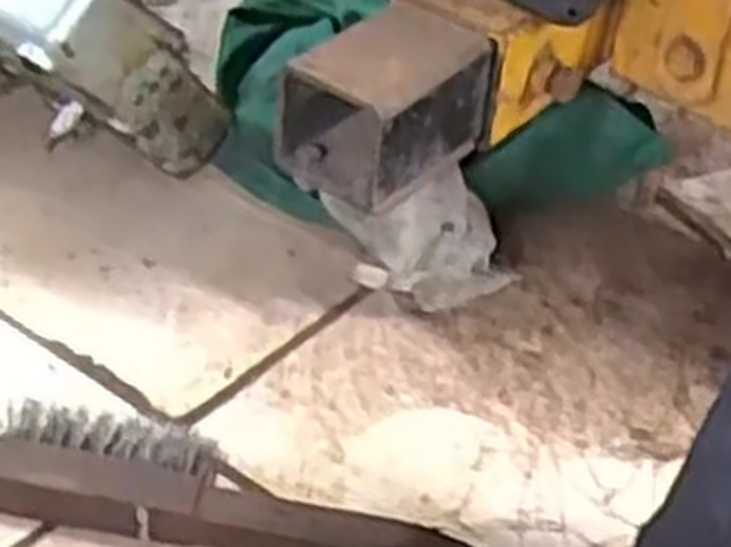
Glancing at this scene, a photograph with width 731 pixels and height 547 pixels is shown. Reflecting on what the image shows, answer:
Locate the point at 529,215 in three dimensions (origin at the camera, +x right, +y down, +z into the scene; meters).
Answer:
(0.100, -0.035, 0.847)

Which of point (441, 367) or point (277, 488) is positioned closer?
point (277, 488)

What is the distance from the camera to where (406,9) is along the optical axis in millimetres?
718

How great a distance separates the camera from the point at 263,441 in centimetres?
69.7

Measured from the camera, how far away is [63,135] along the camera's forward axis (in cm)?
84.0

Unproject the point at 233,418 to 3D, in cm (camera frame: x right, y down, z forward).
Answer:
(-6.6, 7.3, 70.8)

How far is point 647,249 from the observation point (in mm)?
859

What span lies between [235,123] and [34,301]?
0.569 ft

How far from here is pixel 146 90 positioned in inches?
30.69

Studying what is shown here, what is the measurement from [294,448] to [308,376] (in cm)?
5.2

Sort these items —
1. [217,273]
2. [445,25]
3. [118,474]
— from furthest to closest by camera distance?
1. [217,273]
2. [445,25]
3. [118,474]

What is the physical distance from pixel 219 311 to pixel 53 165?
0.164 metres

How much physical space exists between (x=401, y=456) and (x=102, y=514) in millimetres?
152

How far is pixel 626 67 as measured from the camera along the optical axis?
0.818 metres

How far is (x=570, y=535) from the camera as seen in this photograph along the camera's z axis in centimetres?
66.6

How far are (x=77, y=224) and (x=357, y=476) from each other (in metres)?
0.245

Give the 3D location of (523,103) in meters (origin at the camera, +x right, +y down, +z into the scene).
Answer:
(0.086, -0.092, 0.750)

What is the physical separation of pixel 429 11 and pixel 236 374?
215 millimetres

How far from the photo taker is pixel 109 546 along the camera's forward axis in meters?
0.632

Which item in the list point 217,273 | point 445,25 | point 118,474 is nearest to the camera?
point 118,474

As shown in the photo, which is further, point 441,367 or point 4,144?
point 4,144

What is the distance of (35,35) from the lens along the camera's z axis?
2.360 feet
